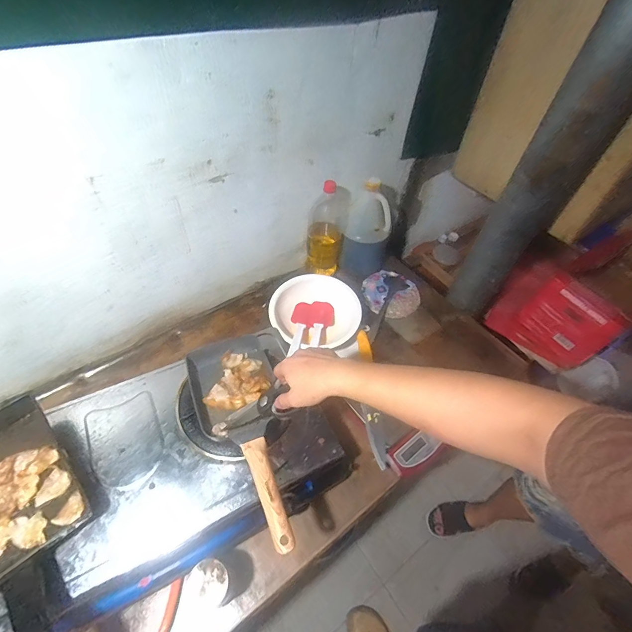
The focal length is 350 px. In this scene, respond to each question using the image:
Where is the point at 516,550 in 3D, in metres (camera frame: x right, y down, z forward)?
(0.665, 0.777, 1.166)

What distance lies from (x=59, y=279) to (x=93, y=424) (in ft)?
0.927

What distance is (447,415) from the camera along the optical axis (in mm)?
376

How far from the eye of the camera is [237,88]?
0.607 m

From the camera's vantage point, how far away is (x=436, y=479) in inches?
50.38

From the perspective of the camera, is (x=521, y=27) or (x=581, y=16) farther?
(x=521, y=27)

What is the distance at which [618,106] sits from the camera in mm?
552

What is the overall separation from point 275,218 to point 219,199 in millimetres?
170

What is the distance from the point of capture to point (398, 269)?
111.2cm

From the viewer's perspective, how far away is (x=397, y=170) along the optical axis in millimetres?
1014

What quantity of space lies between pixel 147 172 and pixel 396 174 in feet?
2.280

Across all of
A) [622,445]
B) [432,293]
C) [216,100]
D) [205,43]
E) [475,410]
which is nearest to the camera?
[622,445]

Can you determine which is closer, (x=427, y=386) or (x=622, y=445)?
(x=622, y=445)

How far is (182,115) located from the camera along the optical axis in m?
0.587

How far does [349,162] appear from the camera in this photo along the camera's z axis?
0.887 meters

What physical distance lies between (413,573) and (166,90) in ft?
4.921

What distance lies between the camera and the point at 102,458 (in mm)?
613

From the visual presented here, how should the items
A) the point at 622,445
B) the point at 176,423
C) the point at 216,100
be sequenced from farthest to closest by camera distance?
the point at 176,423
the point at 216,100
the point at 622,445

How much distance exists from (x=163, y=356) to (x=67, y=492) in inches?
13.25

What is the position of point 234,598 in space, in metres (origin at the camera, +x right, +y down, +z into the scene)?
(-0.136, 0.475, 0.589)

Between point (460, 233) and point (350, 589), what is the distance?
1.288 meters

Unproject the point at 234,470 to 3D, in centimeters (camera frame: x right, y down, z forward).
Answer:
(-14.4, 27.1, 61.9)

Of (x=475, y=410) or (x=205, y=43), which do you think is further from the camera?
(x=205, y=43)
